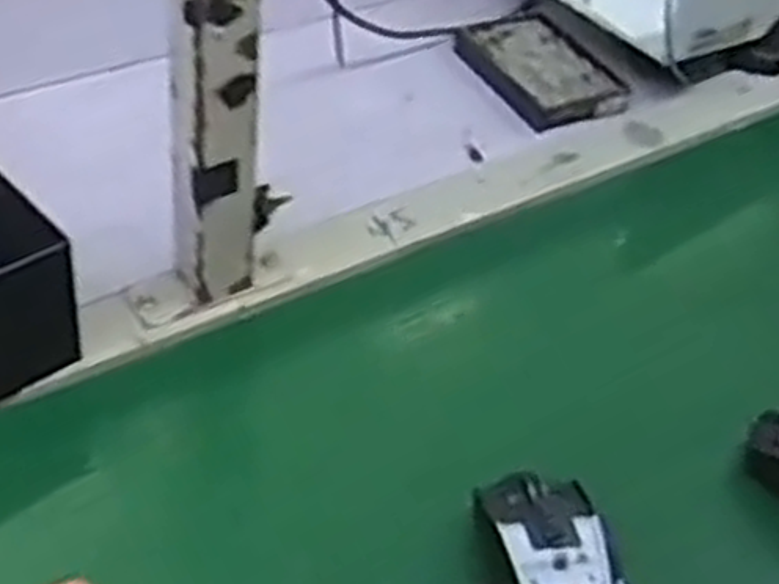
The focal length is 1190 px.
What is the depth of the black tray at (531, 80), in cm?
98.7
